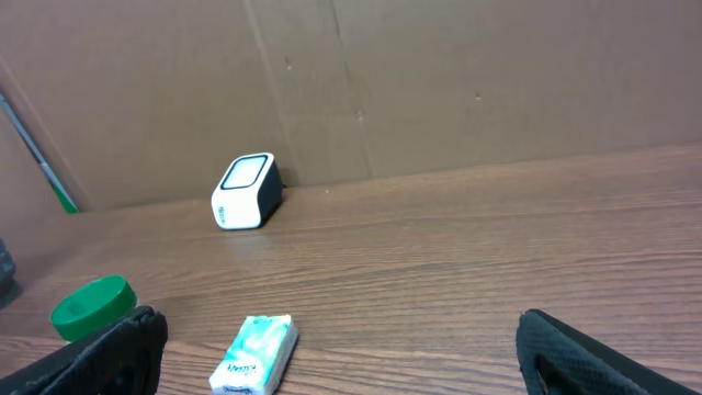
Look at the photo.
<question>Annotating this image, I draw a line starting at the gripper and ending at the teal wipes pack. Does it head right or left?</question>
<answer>Left.</answer>
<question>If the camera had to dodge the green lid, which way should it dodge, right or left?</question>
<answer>Right.</answer>
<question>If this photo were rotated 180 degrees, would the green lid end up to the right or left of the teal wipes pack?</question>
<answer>Right.</answer>
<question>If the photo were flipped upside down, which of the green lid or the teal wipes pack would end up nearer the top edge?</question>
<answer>The teal wipes pack.</answer>
